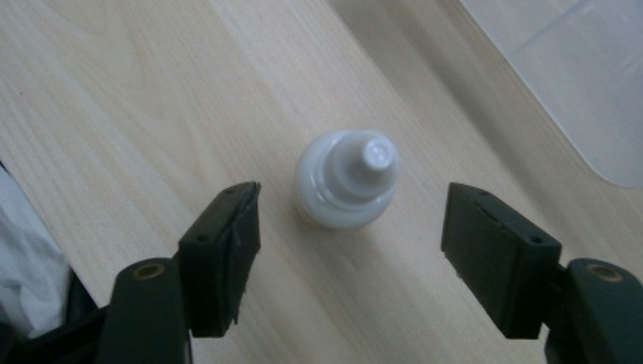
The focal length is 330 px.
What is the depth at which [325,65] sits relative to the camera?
15.4 cm

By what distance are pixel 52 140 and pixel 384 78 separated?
0.490ft

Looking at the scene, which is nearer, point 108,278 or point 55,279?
point 108,278

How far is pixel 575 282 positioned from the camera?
0.062 m

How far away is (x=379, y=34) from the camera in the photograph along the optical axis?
0.158 meters

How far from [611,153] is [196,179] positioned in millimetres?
203

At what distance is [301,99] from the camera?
0.151 m

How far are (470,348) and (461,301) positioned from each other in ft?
0.070

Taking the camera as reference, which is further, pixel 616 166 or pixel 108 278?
pixel 616 166

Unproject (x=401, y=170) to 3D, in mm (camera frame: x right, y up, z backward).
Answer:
(37, 6, -152)

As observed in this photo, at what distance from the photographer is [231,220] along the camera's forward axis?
3.05 inches

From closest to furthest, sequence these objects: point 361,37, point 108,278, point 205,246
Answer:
point 205,246 < point 108,278 < point 361,37

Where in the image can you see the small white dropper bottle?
(348, 179)

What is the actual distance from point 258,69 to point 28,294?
0.193 metres

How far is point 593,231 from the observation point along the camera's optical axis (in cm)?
16.0

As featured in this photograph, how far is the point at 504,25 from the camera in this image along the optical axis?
0.546 ft

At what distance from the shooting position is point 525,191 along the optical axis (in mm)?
158

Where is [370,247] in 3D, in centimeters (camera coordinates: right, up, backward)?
(2.3, -2.9, -14.7)
